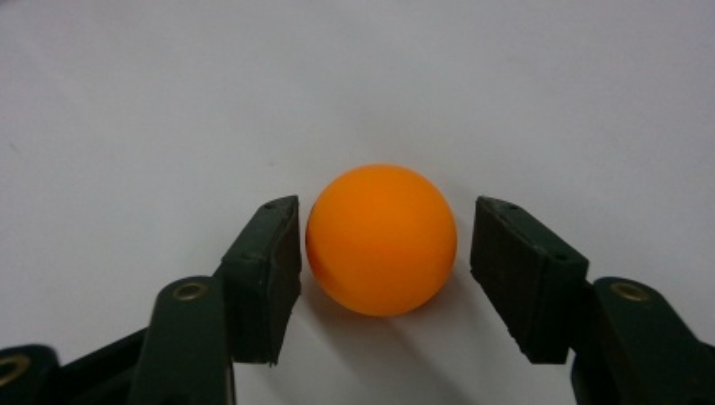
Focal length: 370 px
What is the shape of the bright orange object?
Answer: round, like a sphere
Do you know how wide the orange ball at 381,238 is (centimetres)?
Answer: A grasp on the orange ball at 381,238 requires a jaw opening of about 3.4 cm.
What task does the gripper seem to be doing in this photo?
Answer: It seems to be lining up its two dark fingers to grasp the orange object.
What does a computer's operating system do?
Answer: It manages the computer's hardware and lets other programs run on it.
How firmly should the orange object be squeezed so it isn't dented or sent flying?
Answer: gently and evenly
